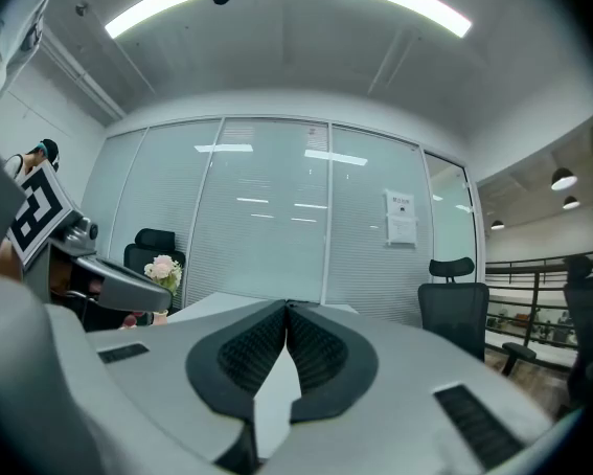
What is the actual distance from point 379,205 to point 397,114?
136.1cm

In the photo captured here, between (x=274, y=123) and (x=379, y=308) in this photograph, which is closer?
(x=379, y=308)

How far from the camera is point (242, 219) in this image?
1.212m

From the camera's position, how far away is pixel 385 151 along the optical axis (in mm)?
1386

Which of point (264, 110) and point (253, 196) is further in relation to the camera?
point (264, 110)

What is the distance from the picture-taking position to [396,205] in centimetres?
131.1

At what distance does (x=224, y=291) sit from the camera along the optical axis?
114.2 centimetres

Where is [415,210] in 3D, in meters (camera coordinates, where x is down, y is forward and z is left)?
(-0.235, 1.335, -1.161)

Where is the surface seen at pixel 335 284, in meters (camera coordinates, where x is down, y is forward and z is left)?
(0.365, 1.212, -0.302)

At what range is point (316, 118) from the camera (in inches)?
52.96

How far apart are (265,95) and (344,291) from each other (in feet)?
7.135

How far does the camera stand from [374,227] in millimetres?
1286

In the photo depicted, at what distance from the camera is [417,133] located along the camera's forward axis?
1.454 metres

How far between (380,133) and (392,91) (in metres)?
1.046

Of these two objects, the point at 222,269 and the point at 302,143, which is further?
the point at 302,143

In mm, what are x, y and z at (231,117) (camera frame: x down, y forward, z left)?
(-1257, 1308, 672)

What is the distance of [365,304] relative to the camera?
1212mm

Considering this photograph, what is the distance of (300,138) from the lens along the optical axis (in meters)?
1.325

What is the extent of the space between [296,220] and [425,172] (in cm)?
153.9

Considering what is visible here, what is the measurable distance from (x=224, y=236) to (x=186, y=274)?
18.27 inches

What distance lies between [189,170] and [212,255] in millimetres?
867
